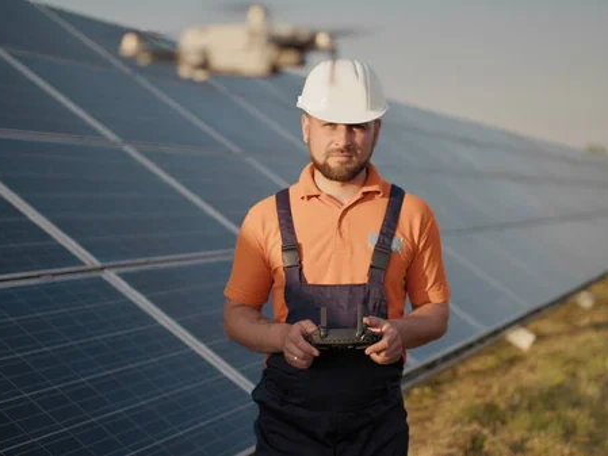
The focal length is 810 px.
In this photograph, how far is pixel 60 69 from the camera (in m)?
8.74

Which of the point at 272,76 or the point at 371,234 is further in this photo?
the point at 272,76

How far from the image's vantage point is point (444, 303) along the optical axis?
134 inches

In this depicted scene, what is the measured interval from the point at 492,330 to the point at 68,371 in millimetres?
4941

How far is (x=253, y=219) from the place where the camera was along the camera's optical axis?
328 centimetres

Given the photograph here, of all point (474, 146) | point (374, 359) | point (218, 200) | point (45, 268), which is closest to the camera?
point (374, 359)

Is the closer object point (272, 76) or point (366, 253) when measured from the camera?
point (366, 253)

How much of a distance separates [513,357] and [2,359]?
312 inches

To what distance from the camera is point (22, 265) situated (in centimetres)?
501

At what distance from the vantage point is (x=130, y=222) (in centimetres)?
636

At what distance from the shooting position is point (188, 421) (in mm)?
4458

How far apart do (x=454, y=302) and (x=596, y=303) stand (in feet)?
29.0

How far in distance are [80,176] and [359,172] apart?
13.0 feet

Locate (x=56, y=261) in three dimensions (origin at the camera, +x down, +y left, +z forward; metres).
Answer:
(0.22, 1.61, 5.26)

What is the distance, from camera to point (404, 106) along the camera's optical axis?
21.1 meters

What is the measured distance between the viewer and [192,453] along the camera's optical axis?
4188mm

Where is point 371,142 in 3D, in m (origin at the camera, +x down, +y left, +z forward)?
(-0.34, -0.27, 3.23)

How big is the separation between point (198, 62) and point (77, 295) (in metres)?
7.36

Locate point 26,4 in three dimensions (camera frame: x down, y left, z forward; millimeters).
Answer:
(-2834, 3520, 10253)

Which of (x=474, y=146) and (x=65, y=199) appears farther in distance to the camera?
(x=474, y=146)

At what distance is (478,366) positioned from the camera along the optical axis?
10.2 meters

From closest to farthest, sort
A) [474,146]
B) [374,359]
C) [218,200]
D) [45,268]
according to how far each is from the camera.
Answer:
1. [374,359]
2. [45,268]
3. [218,200]
4. [474,146]

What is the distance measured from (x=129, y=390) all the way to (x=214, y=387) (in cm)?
61
